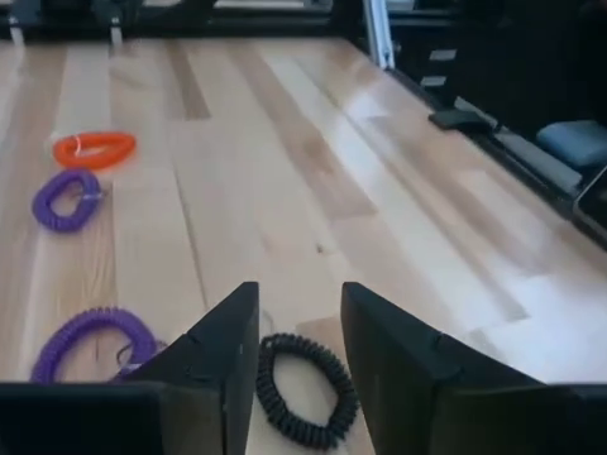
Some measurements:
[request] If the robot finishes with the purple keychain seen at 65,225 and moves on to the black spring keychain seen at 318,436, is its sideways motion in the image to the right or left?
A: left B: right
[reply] B: right
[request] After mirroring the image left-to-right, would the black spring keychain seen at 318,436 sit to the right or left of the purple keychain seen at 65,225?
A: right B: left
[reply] B: left
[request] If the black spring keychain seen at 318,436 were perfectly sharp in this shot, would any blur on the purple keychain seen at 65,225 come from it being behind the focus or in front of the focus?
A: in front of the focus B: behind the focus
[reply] B: behind the focus
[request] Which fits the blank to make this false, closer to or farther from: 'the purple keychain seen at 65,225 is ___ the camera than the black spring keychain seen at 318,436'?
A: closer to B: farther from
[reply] A: closer to
